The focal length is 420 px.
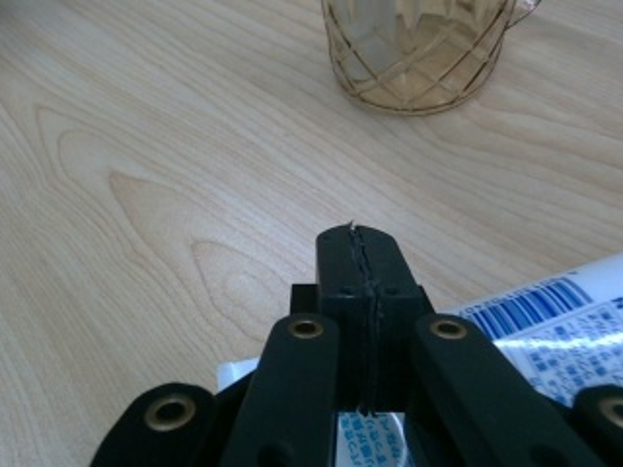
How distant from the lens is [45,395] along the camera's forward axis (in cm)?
13.5

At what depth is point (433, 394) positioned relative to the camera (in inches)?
2.41

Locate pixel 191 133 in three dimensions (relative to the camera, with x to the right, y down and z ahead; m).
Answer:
(-0.053, -0.044, 0.187)

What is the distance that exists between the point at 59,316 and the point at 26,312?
0.014 metres

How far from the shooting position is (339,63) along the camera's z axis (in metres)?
0.172

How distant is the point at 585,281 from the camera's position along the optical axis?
0.098 metres

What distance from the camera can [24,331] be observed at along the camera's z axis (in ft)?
0.487

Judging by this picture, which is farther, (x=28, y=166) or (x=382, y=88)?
(x=28, y=166)

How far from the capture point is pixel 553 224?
14.0 centimetres

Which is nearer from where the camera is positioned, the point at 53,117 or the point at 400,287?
the point at 400,287

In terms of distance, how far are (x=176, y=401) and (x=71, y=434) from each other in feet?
0.321

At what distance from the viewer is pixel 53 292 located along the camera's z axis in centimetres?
15.5

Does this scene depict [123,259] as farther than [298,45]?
No

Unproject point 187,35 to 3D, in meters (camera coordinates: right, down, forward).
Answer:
(-0.066, -0.105, 0.225)

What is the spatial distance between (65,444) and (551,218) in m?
0.170

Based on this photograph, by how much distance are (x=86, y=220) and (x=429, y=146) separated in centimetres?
13.9

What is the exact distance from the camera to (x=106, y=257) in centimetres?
15.9

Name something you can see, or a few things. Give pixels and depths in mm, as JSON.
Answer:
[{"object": "toothpaste tube", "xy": [606, 322], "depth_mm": 89}, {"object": "cup", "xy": [415, 49], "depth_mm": 148}]
